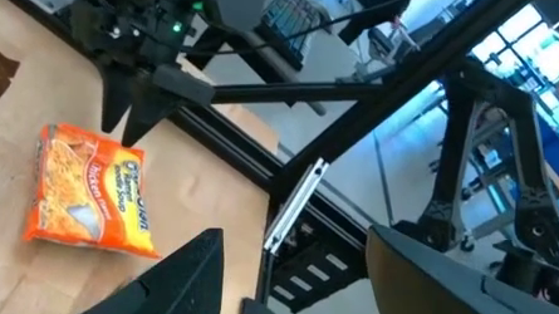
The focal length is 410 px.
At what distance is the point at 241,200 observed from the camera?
1.909ft

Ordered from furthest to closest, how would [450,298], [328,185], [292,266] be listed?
[328,185], [292,266], [450,298]

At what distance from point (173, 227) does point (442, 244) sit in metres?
0.429

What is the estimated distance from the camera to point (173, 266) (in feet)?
0.257

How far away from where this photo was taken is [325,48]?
1.071 metres

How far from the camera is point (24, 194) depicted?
1.167ft

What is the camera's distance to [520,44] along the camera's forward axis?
433.8cm

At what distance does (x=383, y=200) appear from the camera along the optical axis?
334.6cm

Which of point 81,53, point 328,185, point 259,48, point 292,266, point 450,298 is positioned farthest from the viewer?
point 328,185

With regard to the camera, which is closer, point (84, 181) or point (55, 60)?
point (84, 181)

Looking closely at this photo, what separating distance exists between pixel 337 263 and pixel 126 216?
16.83 inches

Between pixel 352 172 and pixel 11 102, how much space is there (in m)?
2.963

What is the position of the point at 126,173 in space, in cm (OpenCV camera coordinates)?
(-16.2, 1.8, 41.8)

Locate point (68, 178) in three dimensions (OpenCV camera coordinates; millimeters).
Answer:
(-193, 20, 359)

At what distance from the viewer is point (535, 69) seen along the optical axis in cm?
431.8

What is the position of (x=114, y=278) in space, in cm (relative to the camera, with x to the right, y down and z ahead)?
(-15.5, 11.4, 36.9)

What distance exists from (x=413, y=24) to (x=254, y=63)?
4.573 m

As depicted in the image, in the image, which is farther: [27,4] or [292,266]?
[292,266]

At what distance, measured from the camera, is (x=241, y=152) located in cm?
63.9

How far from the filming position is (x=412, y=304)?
0.082 metres

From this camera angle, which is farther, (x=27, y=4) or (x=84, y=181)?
(x=27, y=4)

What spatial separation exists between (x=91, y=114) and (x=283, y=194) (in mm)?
300

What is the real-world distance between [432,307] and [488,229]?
14.019 ft
